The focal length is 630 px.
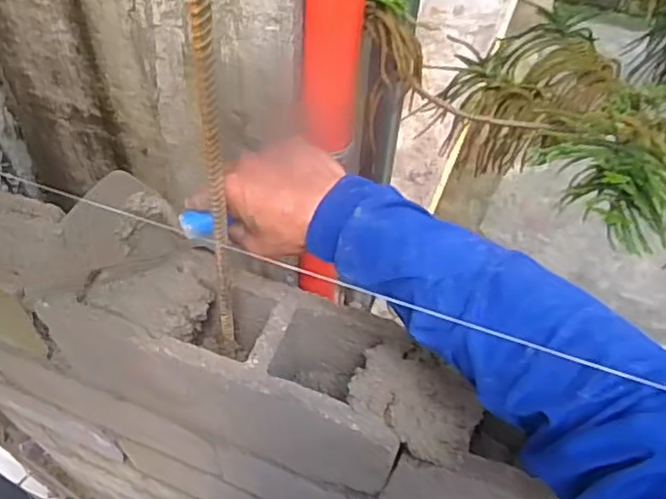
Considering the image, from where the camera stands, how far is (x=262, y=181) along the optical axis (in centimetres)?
50.2

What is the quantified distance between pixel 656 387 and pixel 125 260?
17.97 inches

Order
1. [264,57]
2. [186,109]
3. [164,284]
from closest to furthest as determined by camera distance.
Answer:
[164,284]
[264,57]
[186,109]

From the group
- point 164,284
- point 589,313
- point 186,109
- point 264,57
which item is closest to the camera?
point 589,313

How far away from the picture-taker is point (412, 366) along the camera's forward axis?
0.594m

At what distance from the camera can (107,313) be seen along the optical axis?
1.956 feet

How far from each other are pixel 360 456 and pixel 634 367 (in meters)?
0.296

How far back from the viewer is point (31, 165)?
3.648 feet

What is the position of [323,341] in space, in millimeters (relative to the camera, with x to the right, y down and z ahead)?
(-14, 97, 650)

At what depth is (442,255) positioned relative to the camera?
44.0 cm

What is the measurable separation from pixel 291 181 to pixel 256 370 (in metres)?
0.182

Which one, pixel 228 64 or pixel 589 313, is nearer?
pixel 589 313

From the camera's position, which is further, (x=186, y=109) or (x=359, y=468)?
(x=186, y=109)

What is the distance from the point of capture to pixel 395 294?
1.474 feet

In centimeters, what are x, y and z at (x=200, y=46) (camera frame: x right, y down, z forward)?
(-7.7, -11.0, 35.9)

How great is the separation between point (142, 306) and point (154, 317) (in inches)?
0.66

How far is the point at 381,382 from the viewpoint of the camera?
57.6 cm

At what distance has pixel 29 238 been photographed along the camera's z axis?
2.094 ft

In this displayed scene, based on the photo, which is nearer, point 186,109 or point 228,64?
point 228,64

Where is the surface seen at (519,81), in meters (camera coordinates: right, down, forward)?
(0.263, -0.242, 1.082)

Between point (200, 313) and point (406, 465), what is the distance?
243mm

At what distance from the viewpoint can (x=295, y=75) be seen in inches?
31.08

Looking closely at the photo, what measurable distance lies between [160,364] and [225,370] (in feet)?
0.239
